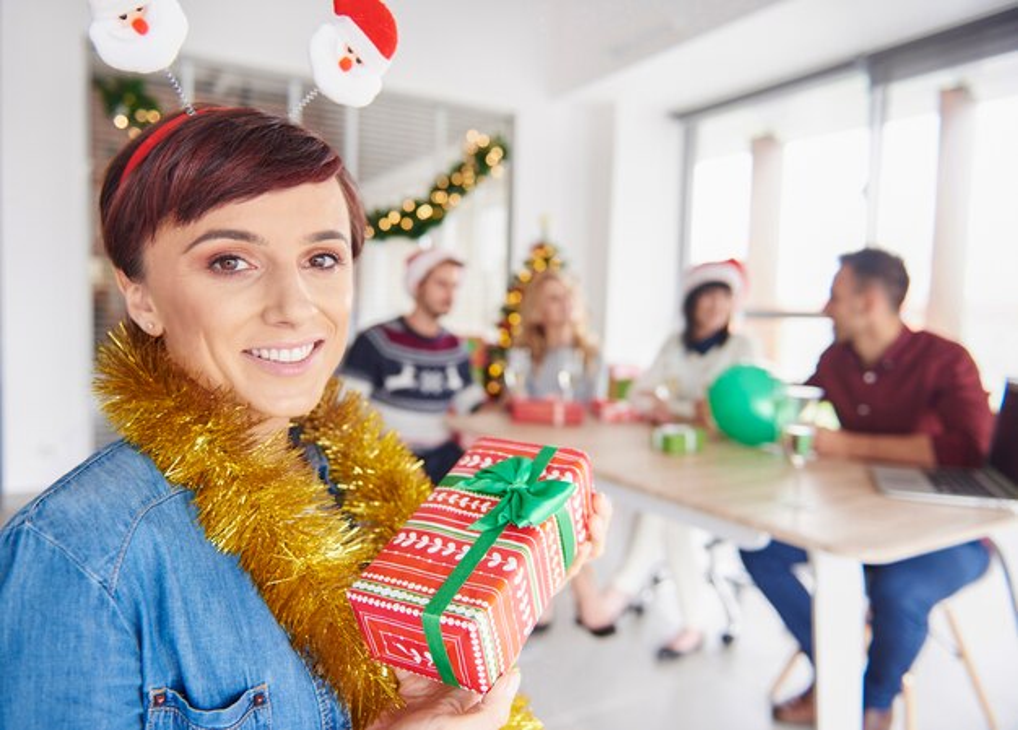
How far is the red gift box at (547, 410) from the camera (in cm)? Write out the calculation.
Edge pixels: (509, 408), (586, 415)
Real span: about 29.7 cm
Span in the image = sqrt((586 - 509)^2 + (415 - 408)^2) = 77 px
Focal length: about 700 px
Depth = focal length * real span / span in the image = 700 * 29.7 / 77 = 270.0 cm
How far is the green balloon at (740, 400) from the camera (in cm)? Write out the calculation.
Edge pixels: (746, 364), (746, 446)
Real span: about 25.5 cm
Span in the image = 446 - 364 = 82 px
Depth = focal length * real span / span in the image = 700 * 25.5 / 82 = 217.7 cm
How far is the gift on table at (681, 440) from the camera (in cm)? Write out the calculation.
Edge pixels: (651, 439), (704, 439)
Real span: about 17.0 cm
Span in the image = 704 - 651 = 53 px
Depth = focal length * real span / span in the image = 700 * 17.0 / 53 = 224.5 cm
